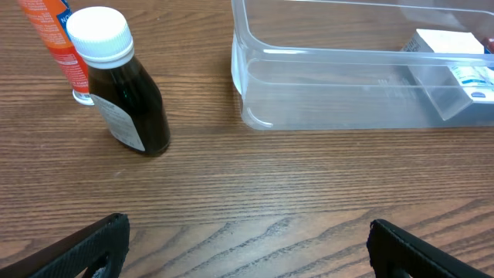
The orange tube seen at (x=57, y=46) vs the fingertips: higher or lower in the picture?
higher
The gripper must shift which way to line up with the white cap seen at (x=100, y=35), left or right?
left
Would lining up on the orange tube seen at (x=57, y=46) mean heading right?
no
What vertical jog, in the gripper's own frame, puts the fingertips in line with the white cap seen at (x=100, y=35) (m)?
up 0.064 meters
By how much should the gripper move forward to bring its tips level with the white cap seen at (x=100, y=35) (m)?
0.066 meters
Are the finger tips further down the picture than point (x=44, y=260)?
no
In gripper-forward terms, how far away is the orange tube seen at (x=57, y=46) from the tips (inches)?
5.0 inches
